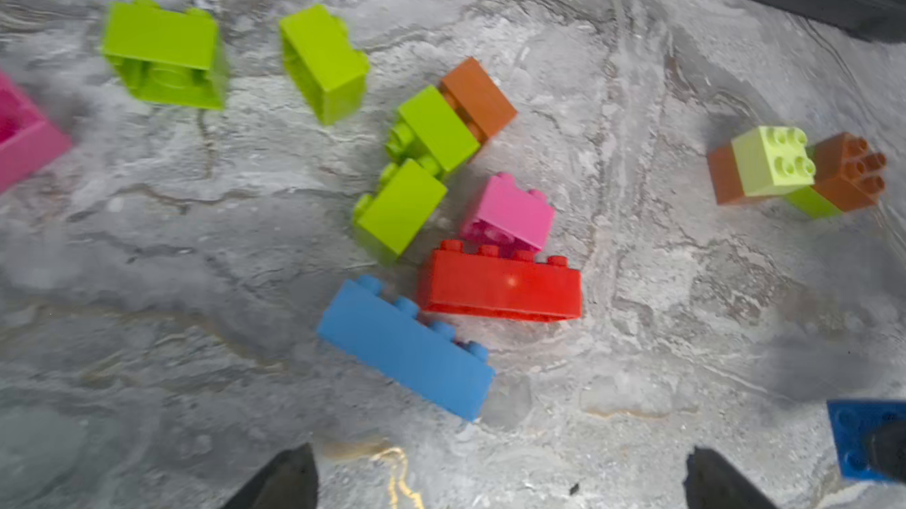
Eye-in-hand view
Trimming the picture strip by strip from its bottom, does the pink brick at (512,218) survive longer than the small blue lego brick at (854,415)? Yes
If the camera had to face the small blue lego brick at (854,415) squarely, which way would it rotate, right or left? Right
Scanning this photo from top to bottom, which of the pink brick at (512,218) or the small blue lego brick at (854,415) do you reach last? The small blue lego brick
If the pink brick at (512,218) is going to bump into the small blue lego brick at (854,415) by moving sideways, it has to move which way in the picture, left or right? Right
